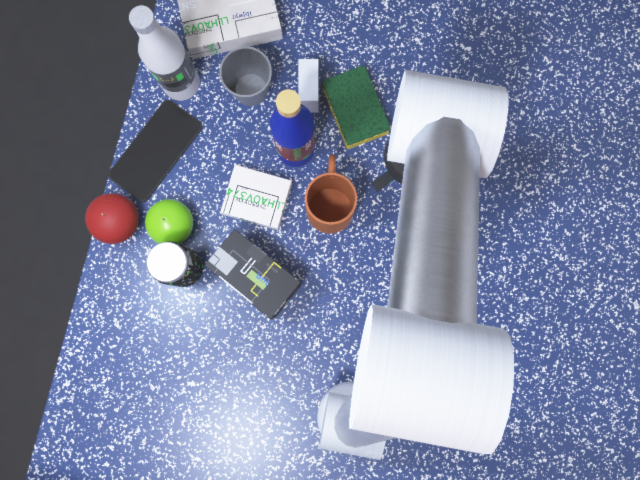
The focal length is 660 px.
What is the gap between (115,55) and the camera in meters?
2.02

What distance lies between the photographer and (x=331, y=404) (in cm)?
86.9

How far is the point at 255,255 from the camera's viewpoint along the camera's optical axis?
0.93 m

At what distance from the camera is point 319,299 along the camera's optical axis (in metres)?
1.00

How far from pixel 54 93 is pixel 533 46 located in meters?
1.50

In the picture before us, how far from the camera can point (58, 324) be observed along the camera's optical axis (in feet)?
6.33

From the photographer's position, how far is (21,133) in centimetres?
199.1

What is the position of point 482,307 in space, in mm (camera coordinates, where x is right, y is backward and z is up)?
(247, -1001, -103)

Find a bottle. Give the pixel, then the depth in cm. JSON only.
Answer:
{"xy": [164, 55], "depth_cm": 88.2}

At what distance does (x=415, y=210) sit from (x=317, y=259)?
0.56 m

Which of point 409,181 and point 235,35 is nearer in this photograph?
point 409,181

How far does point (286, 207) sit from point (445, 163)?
560 mm

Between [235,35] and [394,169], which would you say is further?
[235,35]

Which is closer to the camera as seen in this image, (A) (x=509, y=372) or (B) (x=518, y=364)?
(A) (x=509, y=372)

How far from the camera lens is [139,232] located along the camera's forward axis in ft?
3.33

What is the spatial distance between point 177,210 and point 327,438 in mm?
386

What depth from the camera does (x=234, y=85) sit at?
3.374ft

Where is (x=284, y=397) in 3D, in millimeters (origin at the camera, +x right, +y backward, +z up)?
(-53, -987, -236)
